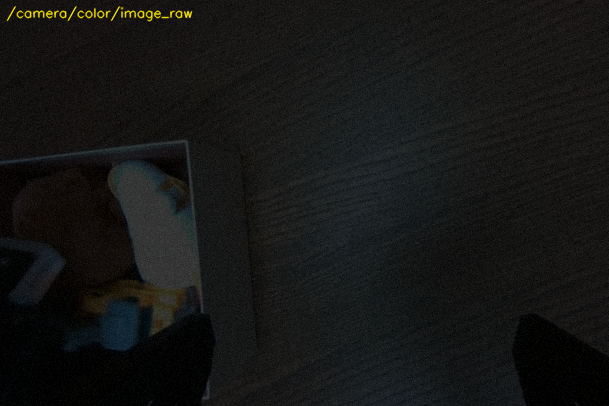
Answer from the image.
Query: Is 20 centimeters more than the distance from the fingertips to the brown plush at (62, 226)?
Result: nope
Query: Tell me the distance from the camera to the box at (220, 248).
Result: about 30.0 centimeters
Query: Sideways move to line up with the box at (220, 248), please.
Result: left 11.4 centimeters
